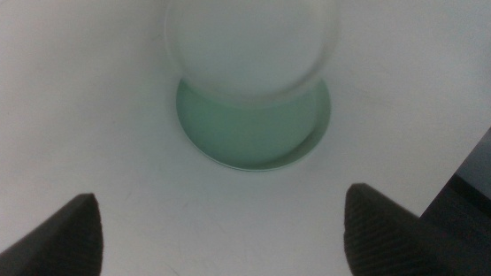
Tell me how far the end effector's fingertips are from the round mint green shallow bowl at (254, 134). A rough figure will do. 0.36m
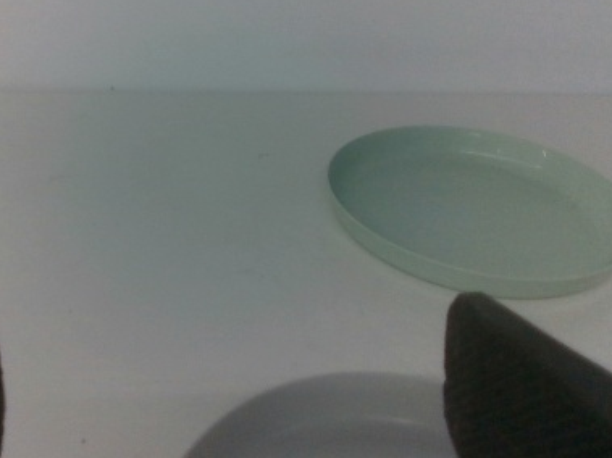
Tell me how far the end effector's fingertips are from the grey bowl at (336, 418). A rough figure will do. 0.21m
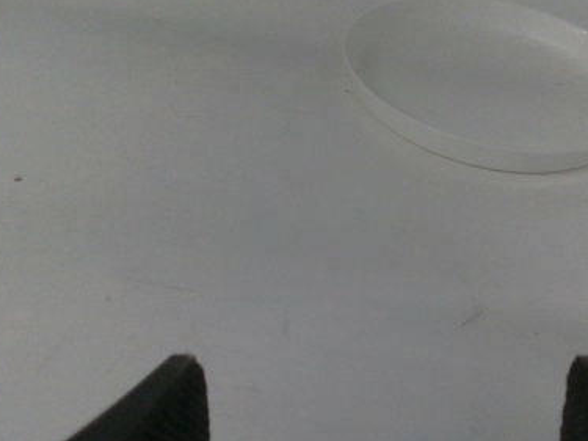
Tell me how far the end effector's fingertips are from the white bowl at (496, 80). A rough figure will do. 0.36m
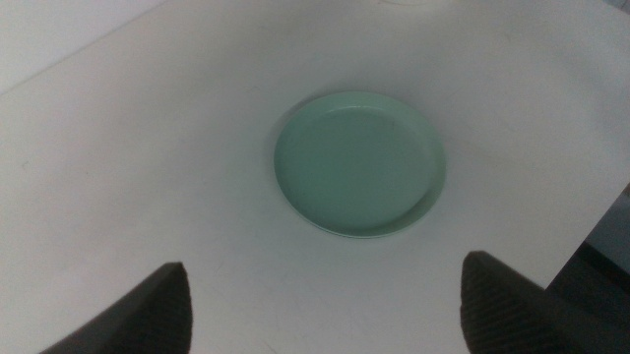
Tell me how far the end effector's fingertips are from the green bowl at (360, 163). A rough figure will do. 0.39m
